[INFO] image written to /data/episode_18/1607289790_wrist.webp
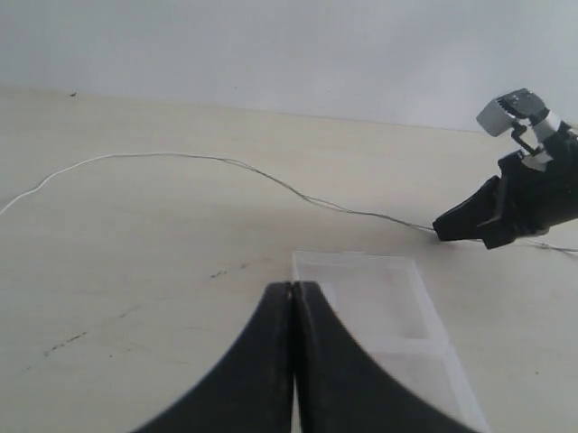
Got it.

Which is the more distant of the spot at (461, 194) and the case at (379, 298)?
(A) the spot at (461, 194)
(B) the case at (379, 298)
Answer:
A
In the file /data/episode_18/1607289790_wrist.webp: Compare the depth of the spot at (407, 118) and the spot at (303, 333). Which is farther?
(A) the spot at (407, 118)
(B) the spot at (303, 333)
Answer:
A
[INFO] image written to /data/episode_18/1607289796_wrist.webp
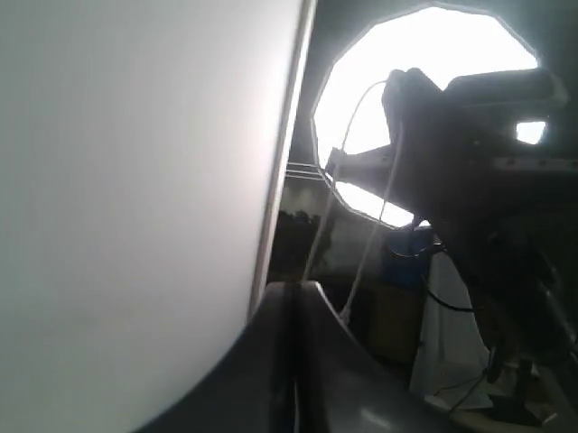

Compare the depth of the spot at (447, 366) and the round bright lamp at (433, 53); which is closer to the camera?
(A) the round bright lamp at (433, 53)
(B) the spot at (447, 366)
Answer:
A
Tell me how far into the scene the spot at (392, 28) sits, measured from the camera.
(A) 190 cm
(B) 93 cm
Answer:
A
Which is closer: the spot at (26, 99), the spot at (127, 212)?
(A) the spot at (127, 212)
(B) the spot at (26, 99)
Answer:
B
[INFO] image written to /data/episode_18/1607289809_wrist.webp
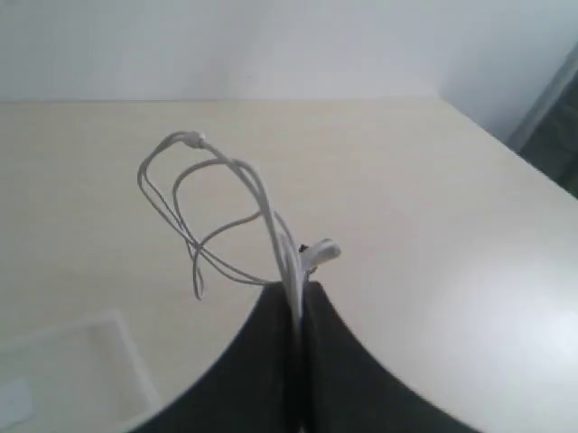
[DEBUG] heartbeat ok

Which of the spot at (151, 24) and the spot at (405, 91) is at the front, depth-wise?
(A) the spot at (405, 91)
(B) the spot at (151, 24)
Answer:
B
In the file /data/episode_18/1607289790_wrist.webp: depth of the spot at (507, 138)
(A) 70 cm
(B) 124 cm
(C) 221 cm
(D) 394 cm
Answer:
A
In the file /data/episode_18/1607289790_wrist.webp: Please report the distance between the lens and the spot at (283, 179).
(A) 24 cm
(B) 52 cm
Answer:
B
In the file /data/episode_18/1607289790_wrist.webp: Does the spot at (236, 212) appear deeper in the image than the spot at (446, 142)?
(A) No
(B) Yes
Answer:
A
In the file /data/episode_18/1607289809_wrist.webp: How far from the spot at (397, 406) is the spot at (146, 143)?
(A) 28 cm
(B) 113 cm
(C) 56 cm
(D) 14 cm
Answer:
C
